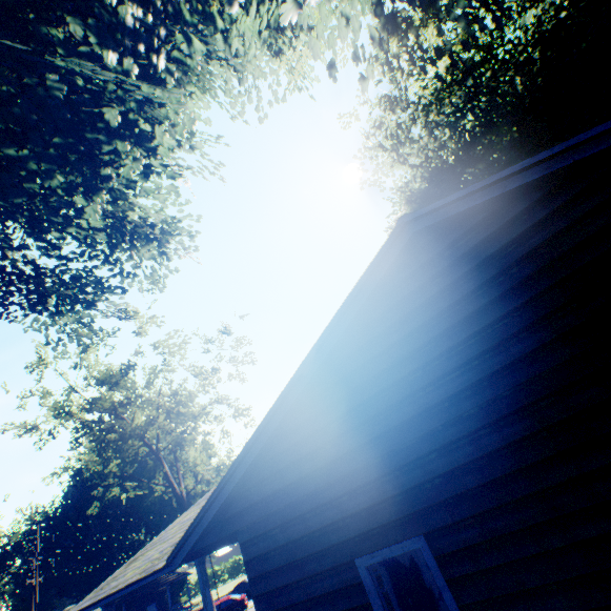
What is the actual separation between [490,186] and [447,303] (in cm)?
142

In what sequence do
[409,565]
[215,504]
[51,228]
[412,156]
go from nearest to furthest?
[215,504]
[409,565]
[51,228]
[412,156]

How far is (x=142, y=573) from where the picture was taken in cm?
613

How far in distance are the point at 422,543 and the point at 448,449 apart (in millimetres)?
1118

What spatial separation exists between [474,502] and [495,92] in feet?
54.8

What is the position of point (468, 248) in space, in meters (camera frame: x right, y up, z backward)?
(2.06, 0.72, -4.29)

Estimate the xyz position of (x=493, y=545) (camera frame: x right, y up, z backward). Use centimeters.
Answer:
(196, -250, -350)

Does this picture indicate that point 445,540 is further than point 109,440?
No

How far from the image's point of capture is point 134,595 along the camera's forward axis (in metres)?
37.4

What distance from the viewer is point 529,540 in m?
3.34

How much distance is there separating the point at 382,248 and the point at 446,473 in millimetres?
2796

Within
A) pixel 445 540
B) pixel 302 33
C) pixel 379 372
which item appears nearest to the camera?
pixel 445 540

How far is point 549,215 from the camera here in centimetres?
384

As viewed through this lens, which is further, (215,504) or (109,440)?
(109,440)

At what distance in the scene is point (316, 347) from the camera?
15.3 ft

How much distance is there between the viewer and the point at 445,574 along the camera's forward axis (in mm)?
3694

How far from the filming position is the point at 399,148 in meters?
19.8

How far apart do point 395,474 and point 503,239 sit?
3180 millimetres

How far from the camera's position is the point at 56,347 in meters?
17.8

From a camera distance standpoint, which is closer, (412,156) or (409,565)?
(409,565)

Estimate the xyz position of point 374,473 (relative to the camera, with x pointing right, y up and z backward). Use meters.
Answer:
(0.91, -2.21, -4.40)

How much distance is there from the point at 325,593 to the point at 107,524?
66.7 meters

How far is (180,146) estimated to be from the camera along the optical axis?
63.9 feet
